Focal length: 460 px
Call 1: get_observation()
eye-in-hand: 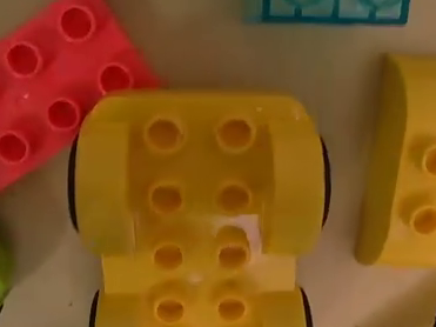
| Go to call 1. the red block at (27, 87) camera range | 5 inches |
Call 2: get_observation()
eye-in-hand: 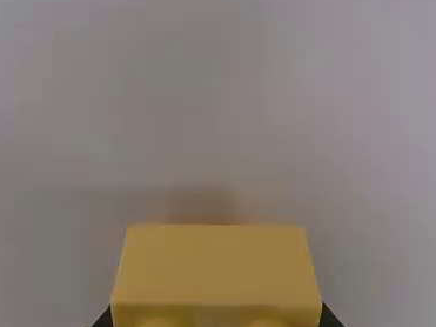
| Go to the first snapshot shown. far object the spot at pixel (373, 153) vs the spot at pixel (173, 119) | the spot at pixel (373, 153) |
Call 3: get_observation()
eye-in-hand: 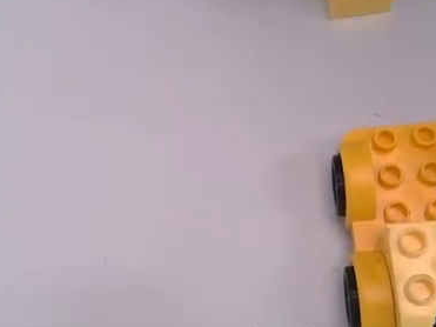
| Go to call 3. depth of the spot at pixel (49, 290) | 9 inches |
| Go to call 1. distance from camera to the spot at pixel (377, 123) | 5 inches |
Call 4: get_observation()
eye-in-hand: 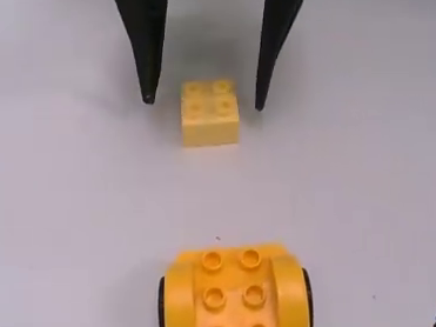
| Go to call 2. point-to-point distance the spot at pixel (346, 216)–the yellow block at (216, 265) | 2 inches |
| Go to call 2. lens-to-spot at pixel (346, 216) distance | 4 inches |
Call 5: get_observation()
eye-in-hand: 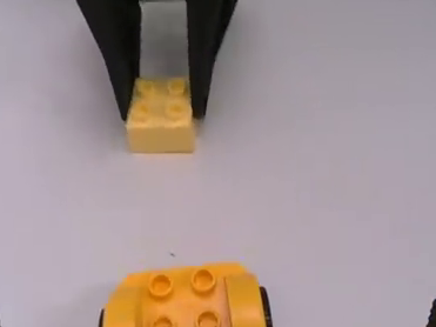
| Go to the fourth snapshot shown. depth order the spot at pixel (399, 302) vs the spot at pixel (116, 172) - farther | the spot at pixel (116, 172) |
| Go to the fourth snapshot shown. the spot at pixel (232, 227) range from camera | 9 inches |
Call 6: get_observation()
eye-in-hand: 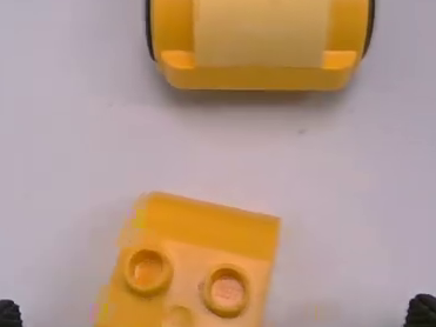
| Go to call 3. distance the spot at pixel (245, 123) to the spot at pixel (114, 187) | 3 inches |
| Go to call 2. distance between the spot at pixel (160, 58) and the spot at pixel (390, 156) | 2 inches |
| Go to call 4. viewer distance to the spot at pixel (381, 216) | 9 inches |
